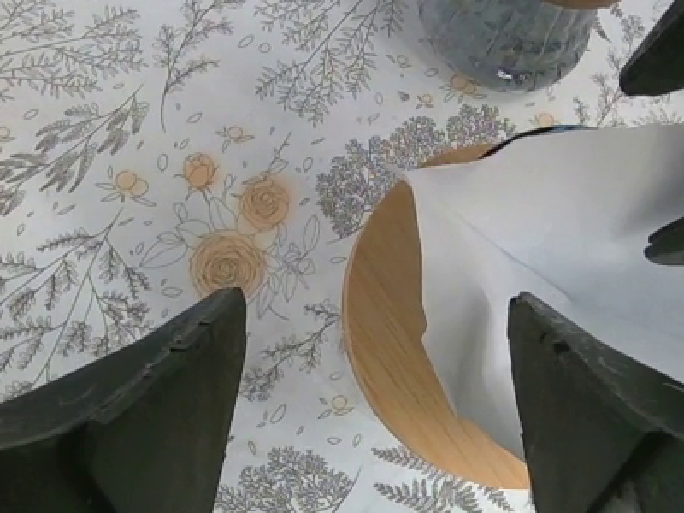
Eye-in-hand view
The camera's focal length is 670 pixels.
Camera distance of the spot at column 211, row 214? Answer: 36.6 centimetres.
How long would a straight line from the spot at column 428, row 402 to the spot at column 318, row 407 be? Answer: 14.5 centimetres.
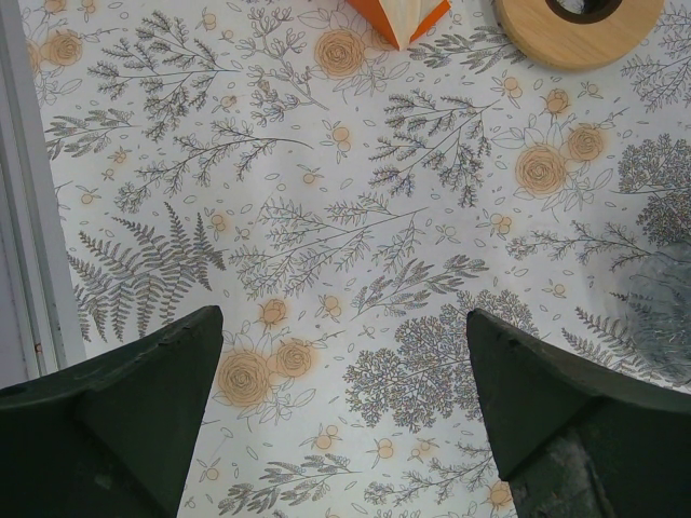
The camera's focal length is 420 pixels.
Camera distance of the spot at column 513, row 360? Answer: 10.7 centimetres.
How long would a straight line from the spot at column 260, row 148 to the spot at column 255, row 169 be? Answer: 1.8 centimetres.
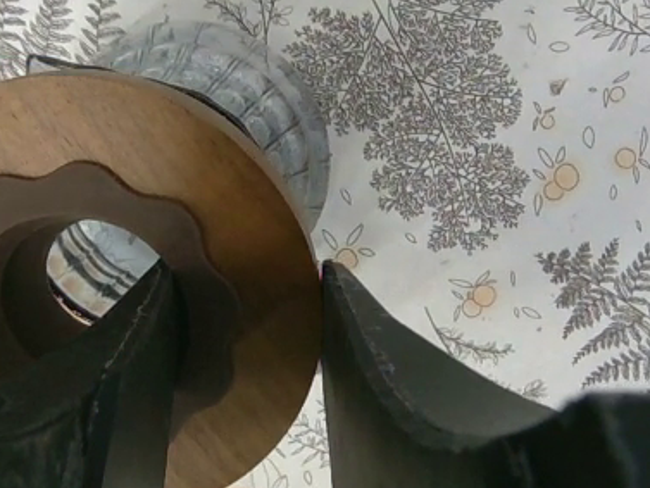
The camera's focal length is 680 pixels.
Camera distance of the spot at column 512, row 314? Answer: 30.4 centimetres.
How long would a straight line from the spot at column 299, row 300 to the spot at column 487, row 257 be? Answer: 17.6 centimetres.
